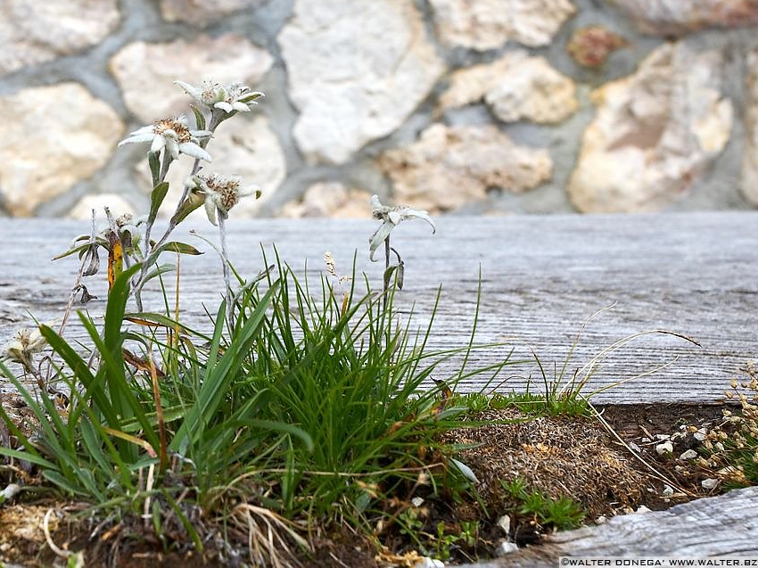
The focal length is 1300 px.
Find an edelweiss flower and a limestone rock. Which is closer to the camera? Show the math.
Edelweiss flower: at (171, 138), depth ≈ 62.3 cm
Limestone rock: at (460, 166), depth ≈ 164.2 cm
Comparison: 62.3 < 164.2
Closer to the camera: edelweiss flower
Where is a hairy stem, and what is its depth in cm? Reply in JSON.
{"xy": [178, 206], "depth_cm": 63.6}
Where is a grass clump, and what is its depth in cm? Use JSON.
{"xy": [241, 417], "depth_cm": 63.6}
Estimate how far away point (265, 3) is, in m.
1.60
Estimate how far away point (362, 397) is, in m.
0.66
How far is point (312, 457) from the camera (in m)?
0.64
